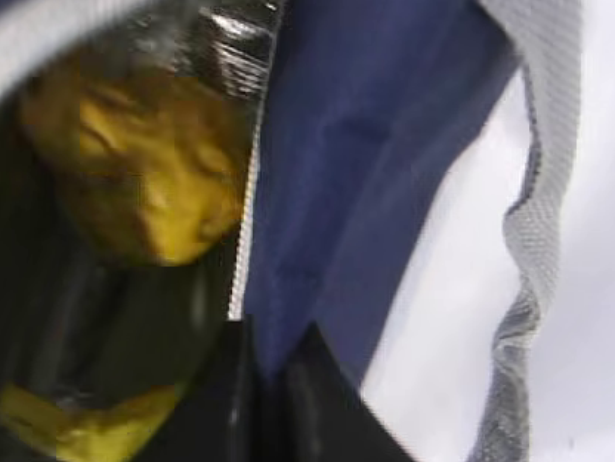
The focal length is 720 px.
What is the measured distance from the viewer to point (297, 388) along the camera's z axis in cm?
9.4

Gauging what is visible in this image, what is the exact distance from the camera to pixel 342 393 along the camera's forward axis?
9.3cm

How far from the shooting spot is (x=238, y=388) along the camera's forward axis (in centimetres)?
9.3

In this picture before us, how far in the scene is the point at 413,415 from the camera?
34.7cm

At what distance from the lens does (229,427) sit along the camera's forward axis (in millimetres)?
85

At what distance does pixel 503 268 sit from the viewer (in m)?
0.336

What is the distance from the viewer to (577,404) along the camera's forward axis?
336mm

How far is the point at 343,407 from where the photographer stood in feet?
0.294

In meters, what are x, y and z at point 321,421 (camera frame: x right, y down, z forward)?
(0.002, 0.022, 0.086)

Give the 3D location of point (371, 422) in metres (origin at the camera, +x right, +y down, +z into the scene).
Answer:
(0.008, 0.023, 0.087)

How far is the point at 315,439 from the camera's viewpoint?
8.3cm

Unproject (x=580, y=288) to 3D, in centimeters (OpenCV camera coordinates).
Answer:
(11.8, 2.5, 32.4)
